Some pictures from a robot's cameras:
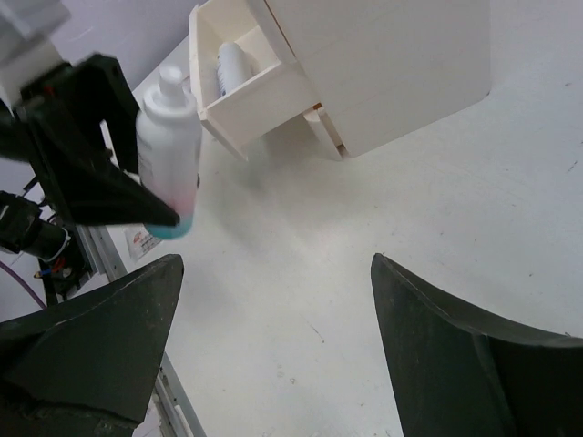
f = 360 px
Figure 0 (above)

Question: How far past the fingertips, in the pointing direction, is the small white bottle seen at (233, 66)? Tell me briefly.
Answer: 338 mm or so.

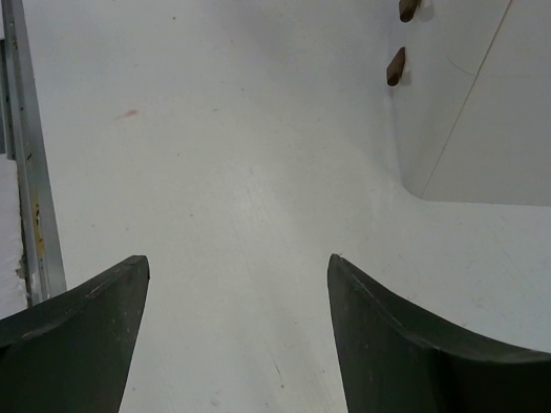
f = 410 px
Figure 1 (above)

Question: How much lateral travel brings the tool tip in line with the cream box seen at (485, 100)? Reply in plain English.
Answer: For the cream box seen at (485, 100): 168 mm to the right.

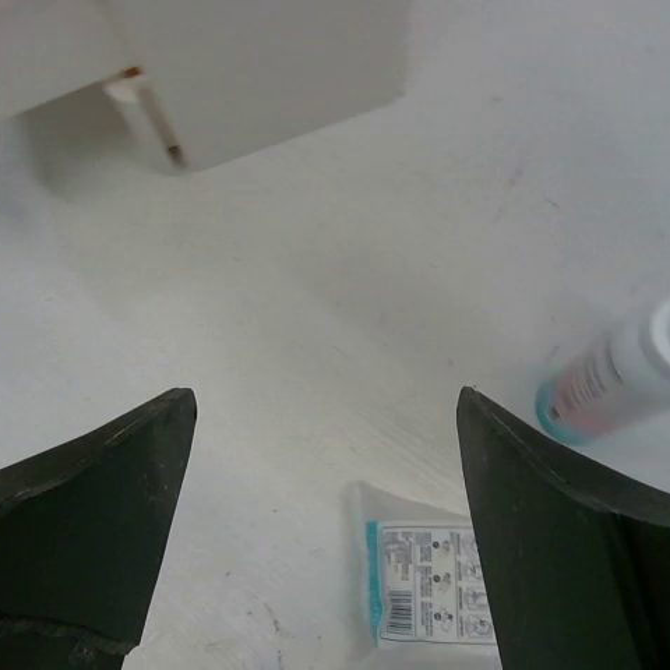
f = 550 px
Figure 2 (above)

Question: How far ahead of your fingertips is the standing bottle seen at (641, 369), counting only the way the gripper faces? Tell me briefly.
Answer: That'd be 48 mm.

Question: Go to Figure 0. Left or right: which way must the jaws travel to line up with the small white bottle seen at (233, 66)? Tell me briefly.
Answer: Left for the small white bottle seen at (233, 66).

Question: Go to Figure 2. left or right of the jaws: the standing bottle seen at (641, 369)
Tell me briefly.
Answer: right

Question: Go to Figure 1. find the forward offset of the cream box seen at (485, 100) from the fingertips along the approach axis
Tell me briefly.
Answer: 167 mm ahead.

